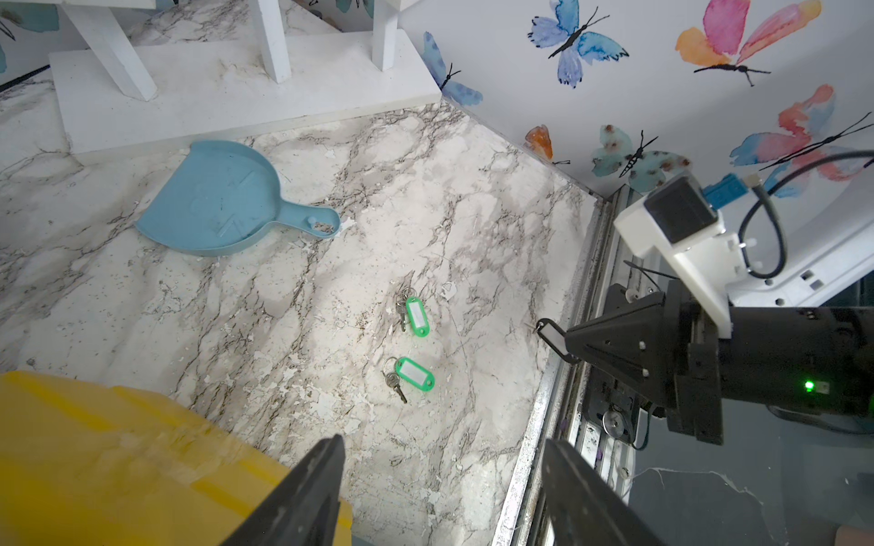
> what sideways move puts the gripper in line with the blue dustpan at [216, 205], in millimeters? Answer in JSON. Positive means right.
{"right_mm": -261}
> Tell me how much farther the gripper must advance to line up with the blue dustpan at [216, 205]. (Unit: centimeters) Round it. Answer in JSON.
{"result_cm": 29}
